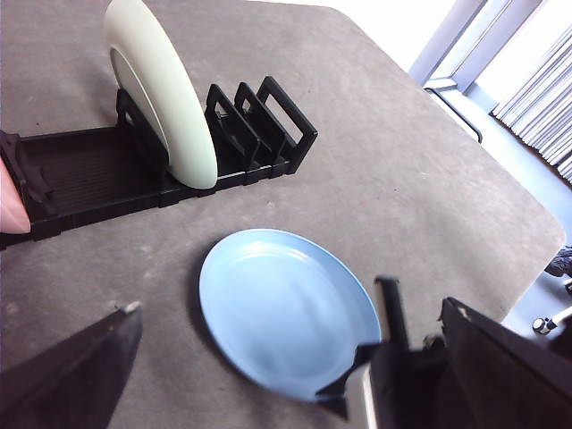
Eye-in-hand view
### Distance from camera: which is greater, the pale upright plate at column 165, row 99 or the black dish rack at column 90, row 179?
The black dish rack.

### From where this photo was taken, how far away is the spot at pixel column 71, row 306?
0.355 meters.

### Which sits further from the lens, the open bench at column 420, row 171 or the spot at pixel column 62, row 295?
The open bench at column 420, row 171.

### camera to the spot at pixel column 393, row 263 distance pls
0.566 meters.

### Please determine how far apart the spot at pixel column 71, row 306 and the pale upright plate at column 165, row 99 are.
0.196 meters.

